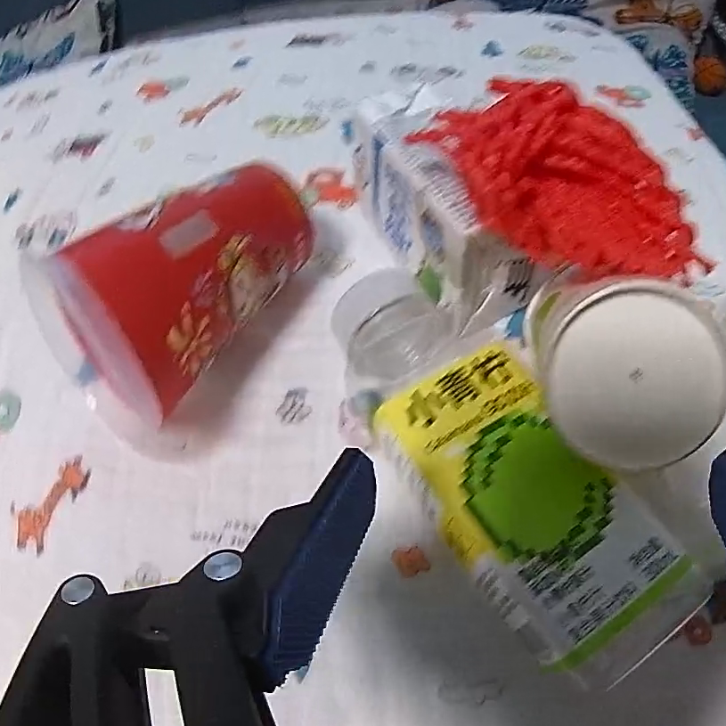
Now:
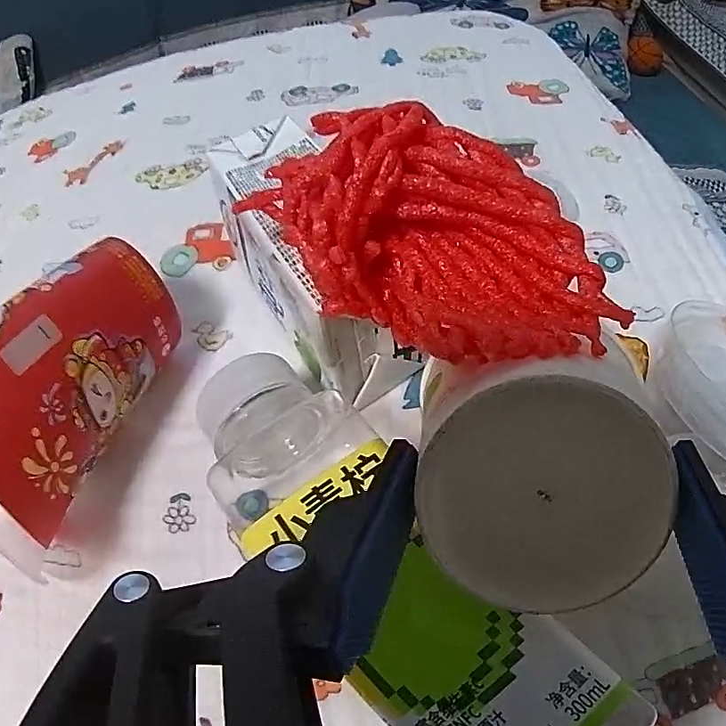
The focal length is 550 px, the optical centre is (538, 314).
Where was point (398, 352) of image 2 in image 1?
[509, 287]
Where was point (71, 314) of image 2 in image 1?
[227, 216]
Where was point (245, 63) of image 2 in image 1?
[355, 38]
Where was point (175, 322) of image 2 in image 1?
[310, 242]
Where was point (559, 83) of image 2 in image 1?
[642, 89]
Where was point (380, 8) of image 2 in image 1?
[462, 4]
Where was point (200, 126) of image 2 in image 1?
[317, 86]
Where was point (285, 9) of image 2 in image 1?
out of view
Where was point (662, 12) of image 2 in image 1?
out of view
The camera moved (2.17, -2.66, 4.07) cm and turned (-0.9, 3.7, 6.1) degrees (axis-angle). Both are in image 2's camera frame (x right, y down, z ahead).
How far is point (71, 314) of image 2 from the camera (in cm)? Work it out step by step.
In image 1: (227, 216)
Lens distortion: too large to triangulate
Estimated depth ≈ 13.2 cm
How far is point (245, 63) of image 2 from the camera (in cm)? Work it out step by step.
In image 1: (355, 38)
Lens distortion: too large to triangulate
Estimated depth ≈ 35.2 cm
